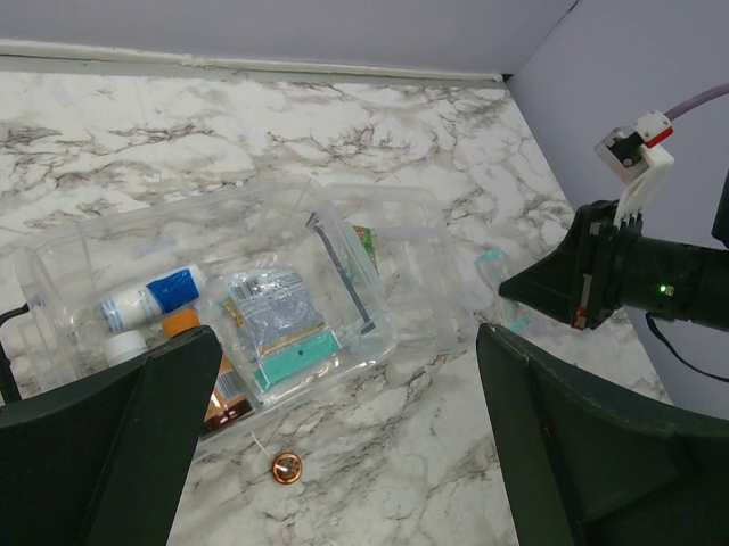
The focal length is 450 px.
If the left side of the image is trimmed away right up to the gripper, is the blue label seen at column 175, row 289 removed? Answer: yes
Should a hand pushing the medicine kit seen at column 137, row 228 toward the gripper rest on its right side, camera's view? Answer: no
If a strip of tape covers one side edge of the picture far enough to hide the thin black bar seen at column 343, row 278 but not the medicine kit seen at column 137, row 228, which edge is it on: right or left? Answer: right
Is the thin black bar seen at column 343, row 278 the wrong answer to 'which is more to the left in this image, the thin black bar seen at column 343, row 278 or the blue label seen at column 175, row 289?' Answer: yes
